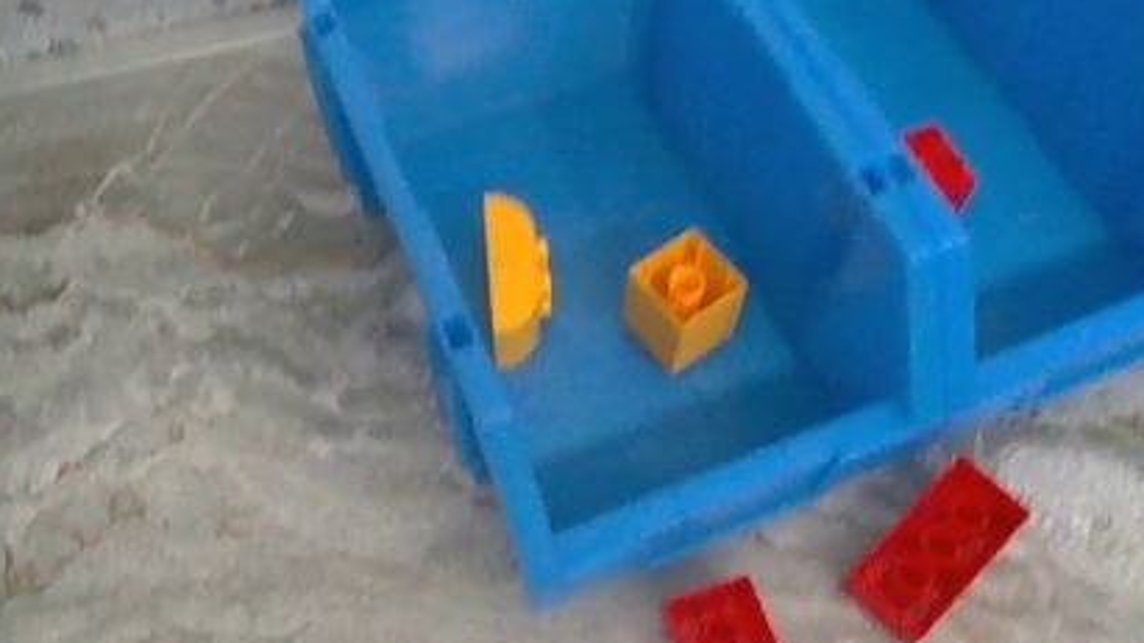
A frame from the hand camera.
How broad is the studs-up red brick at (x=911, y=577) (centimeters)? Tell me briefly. The real-world width of the studs-up red brick at (x=911, y=577) is close to 3.0 cm.
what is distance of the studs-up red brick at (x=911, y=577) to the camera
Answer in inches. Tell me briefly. The studs-up red brick at (x=911, y=577) has a depth from the camera of 15.0 in.
